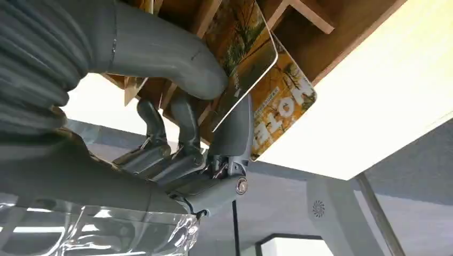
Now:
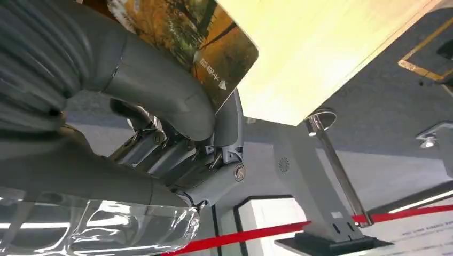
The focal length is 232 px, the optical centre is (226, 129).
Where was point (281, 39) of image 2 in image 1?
[346, 90]
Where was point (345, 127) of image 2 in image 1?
[387, 169]
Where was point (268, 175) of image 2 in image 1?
[296, 213]
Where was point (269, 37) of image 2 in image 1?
[331, 88]
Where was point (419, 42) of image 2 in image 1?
out of view
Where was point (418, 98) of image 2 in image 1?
out of view
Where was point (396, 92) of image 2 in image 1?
[451, 135]
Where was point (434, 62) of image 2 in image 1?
out of view
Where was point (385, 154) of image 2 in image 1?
[435, 202]
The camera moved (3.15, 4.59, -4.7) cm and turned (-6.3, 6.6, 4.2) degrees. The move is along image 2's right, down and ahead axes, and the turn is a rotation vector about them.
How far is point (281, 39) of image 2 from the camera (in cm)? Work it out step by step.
In image 1: (346, 90)
Lens distortion: small
Without the rotation = (346, 90) rotated by (6.3, -6.6, -4.2) degrees = (313, 58)
Disparity in x = 313 − 281 = 32 px
Pixels from centre = 313 − 226 = 87 px
Depth = (focal length × move right − pixels from centre × move ahead) / disparity = (232 × 3.15 − 87 × (-4.7)) / 32 = (730.8 − (-408.9)) / 32 = 1139.7 / 32 = 35.6 cm
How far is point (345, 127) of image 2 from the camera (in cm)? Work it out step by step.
In image 1: (387, 169)
Lens distortion: small
Without the rotation = (387, 169) rotated by (6.3, -6.6, -4.2) degrees = (350, 131)
Disparity in x = 350 − 345 = 5 px, too small to triangulate
Depth ≈ 225.8 cm
